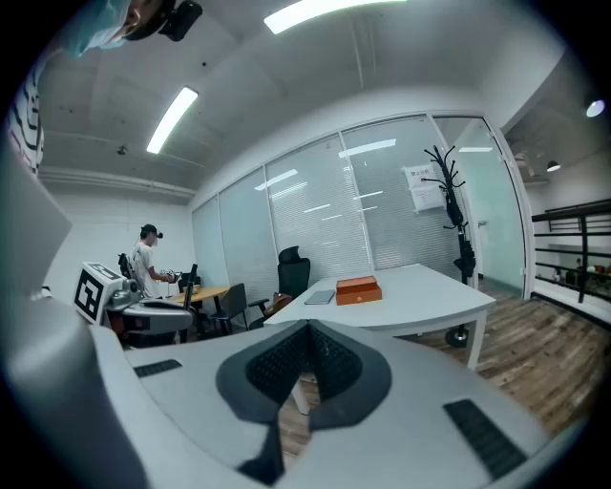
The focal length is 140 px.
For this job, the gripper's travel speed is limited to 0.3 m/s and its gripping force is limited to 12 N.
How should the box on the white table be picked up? It should be gripped gently by its opposite sides and kept level while it is lifted.
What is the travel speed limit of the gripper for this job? The travel speed limit of the gripper is 0.3 m/s.
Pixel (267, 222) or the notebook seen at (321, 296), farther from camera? The more distant is pixel (267, 222).
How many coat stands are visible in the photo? One coat stand
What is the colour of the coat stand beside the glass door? The coat stand is black.
